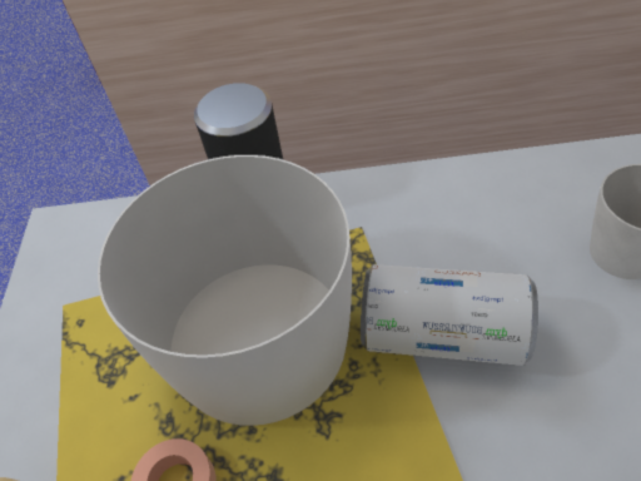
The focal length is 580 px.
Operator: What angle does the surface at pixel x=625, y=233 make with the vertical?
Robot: 5 degrees
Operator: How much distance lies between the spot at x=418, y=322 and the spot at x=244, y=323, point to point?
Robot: 15.0 cm
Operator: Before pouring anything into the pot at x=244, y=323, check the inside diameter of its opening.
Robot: 16.1 cm
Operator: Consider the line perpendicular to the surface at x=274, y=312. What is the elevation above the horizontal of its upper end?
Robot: 90 degrees
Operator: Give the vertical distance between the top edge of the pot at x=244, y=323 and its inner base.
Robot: 12.2 cm
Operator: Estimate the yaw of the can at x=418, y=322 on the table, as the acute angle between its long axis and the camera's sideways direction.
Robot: 9 degrees
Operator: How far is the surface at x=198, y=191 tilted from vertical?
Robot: 2 degrees
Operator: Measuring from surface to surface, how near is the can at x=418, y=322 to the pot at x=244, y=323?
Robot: 0.8 cm
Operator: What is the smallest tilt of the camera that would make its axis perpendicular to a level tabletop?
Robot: 39 degrees
